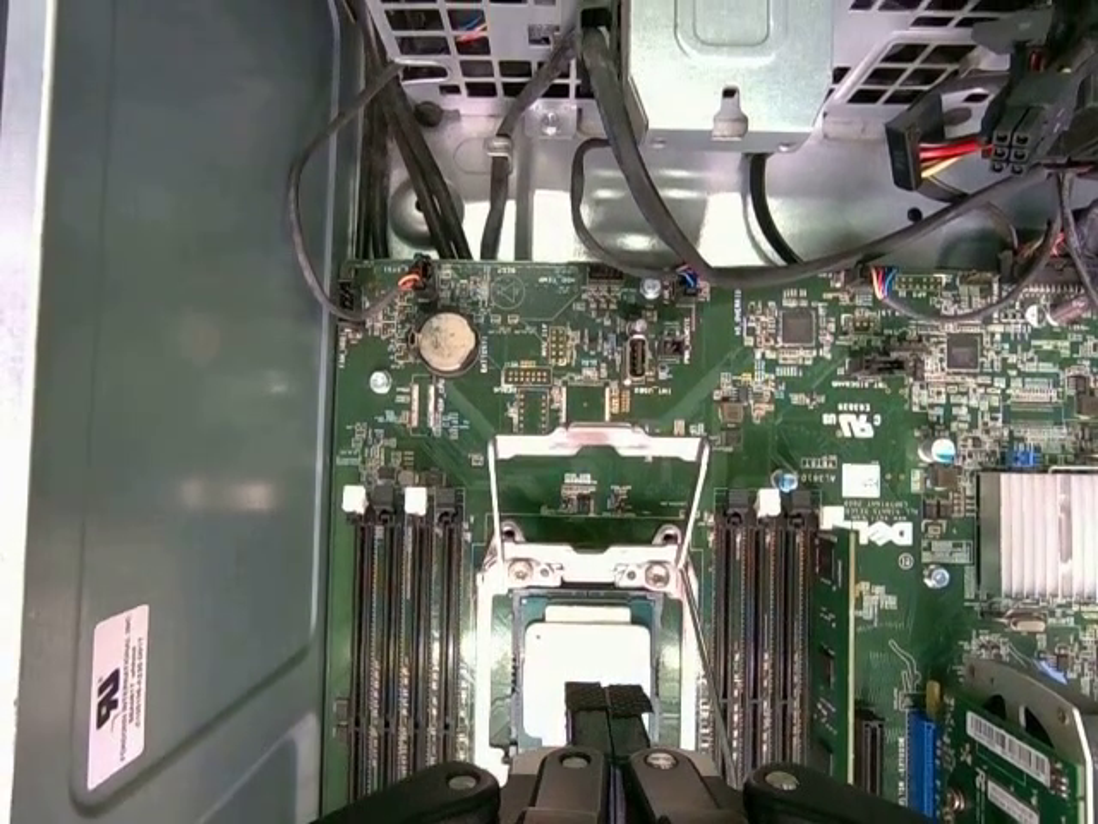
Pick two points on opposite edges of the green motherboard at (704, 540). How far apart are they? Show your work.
True size ~ 22.7 cm
Opposite edges: (331, 534), (984, 546)
Apparent size = sqrt((984 - 331)**2 + (546 - 534)**2) = 653 px
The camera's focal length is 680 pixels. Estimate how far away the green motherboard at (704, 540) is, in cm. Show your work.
Distance = focal length * true size / apparent size = 680 * 22.7 / 653 = 23.6 cm
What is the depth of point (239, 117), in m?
0.17
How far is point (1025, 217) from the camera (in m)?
0.24
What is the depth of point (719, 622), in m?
0.23
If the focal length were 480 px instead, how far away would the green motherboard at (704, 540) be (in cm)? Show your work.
Distance = focal length * true size / apparent size = 480 * 22.7 / 653 = 16.7 cm
